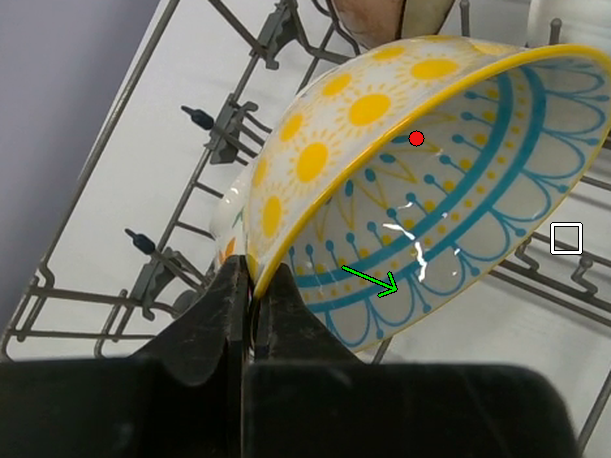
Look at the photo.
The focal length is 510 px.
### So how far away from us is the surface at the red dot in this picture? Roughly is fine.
18cm.

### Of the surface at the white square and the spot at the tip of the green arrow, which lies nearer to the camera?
The spot at the tip of the green arrow.

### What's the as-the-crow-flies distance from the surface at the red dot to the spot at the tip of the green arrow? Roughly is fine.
6cm.

